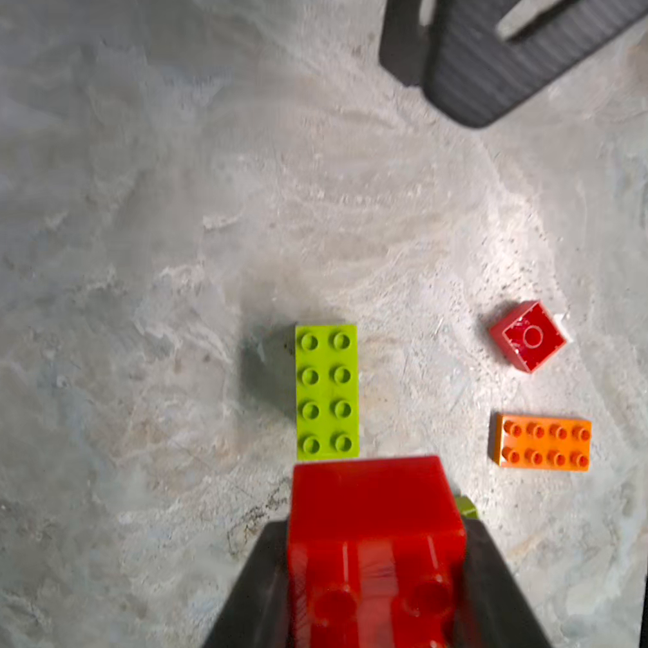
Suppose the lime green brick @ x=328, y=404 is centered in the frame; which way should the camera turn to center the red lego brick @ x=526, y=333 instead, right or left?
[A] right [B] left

A

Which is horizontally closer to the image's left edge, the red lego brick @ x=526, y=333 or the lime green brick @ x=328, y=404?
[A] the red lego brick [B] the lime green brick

B

